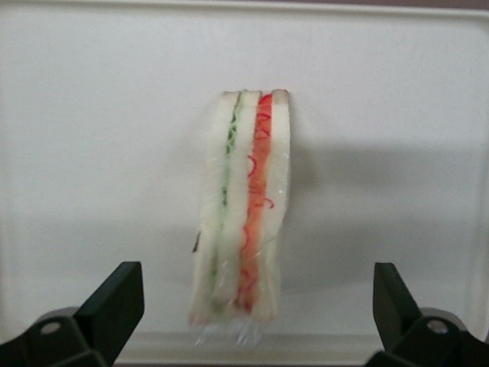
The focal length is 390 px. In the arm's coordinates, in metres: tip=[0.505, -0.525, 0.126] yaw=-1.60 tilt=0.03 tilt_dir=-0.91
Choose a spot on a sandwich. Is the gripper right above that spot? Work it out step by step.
Sandwich: pixel (246, 209)
Spot straight below the gripper: (265, 228)
Gap right in the image ≈ -0.010 m
Gap up in the image ≈ 0.009 m
Image right, in the arm's axes = (cos(yaw), sin(yaw)) = (cos(-1.60), sin(-1.60)) = (-0.029, -1.000)
Image up, in the arm's axes = (-sin(yaw), cos(yaw)) = (1.000, -0.029)
Move = gap right * image right + gap up * image up = -0.010 * (-0.029, -1.000) + 0.009 * (1.000, -0.029) = (0.009, 0.010) m
New position = tip + move = (0.505, -0.525) + (0.009, 0.010) = (0.514, -0.515) m
Length of the move = sqrt(0.009^2 + 0.010^2) = 0.013 m
Lined up (within 0.02 m)? 0.013 < 0.02, so yes
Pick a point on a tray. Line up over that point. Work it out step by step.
Tray: pixel (86, 148)
Spot straight below the gripper: (265, 228)
Gap right in the image ≈ -0.128 m
Gap up in the image ≈ 0.033 m
Image right, in the arm's axes = (cos(yaw), sin(yaw)) = (cos(-1.60), sin(-1.60)) = (-0.029, -1.000)
Image up, in the arm's axes = (-sin(yaw), cos(yaw)) = (1.000, -0.029)
Move = gap right * image right + gap up * image up = -0.128 * (-0.029, -1.000) + 0.033 * (1.000, -0.029) = (0.037, 0.127) m
New position = tip + move = (0.505, -0.525) + (0.037, 0.127) = (0.542, -0.398) m
Length of the move = sqrt(0.037^2 + 0.127^2) = 0.132 m
Lined up before moving (within 0.02 m)? 0.132 >= 0.02, so no
